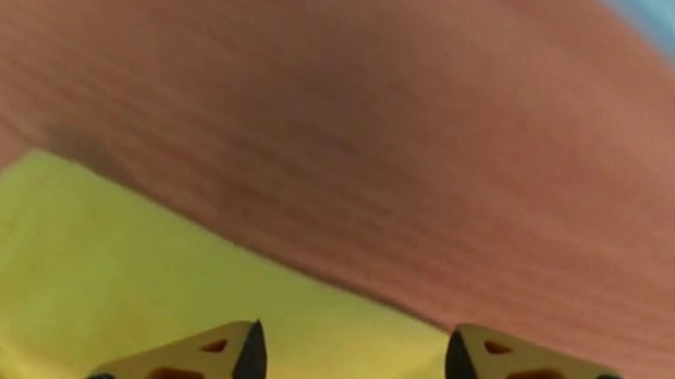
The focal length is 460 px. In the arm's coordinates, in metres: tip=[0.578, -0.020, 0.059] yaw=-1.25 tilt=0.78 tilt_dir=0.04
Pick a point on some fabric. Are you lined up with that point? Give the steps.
Fabric: at (117, 267)
Spot straight below the gripper: (329, 316)
Gap right in the image ≈ -0.067 m
Gap up in the image ≈ 0.012 m
Image right, in the arm's axes = (cos(yaw), sin(yaw)) = (cos(-1.25), sin(-1.25)) = (0.315, -0.949)
Image up, in the arm's axes = (-sin(yaw), cos(yaw)) = (0.949, 0.315)
Move = gap right × image right + gap up × image up = -0.067 × (0.315, -0.949) + 0.012 × (0.949, 0.315) = (-0.010, 0.067) m
Target = tip + move = (0.578, -0.020) + (-0.010, 0.067) = (0.568, 0.047) m
Length of the move = √((-0.010)² + 0.067²) = 0.068 m
Lined up (within 0.02 m)? 0.068 ≥ 0.02, so no
